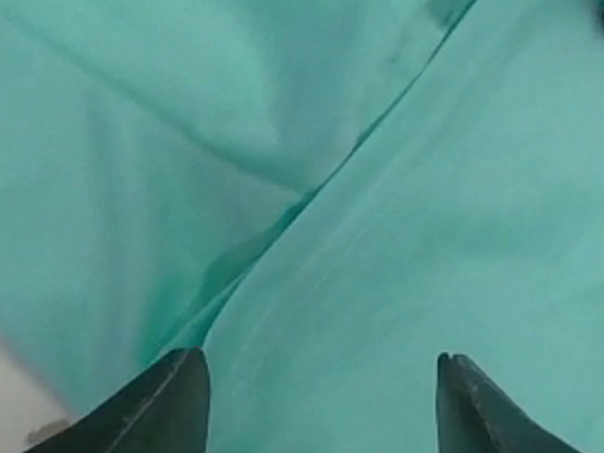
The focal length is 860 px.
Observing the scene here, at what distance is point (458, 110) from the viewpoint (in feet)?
0.87

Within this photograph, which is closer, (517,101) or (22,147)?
(22,147)

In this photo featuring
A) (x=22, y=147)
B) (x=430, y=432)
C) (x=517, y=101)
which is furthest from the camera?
(x=517, y=101)

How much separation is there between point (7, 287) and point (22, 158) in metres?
0.03

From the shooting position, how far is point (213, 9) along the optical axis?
0.785 ft

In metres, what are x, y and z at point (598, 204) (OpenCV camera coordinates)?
(0.096, -0.007, 0.271)

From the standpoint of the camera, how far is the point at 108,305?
8.88 inches

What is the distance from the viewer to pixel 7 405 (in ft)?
0.70

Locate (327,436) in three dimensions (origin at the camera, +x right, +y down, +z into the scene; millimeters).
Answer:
(7, 59, 239)

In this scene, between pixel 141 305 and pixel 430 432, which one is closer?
pixel 141 305

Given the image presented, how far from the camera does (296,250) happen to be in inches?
9.52

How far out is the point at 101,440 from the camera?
0.334 feet

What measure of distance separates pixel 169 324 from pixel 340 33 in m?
0.10

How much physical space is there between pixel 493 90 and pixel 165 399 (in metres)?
0.18

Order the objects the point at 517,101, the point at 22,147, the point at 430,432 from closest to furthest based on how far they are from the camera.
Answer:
the point at 22,147
the point at 430,432
the point at 517,101

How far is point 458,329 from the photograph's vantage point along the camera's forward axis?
254mm

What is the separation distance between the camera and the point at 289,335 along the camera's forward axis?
238 millimetres

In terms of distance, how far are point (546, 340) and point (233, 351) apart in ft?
0.33

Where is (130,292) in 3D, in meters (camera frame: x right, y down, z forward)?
(-0.045, 0.017, 0.228)

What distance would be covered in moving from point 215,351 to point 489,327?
0.09 m

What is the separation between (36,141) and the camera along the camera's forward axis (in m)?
0.22

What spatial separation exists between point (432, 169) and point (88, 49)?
0.342 feet

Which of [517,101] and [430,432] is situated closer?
[430,432]
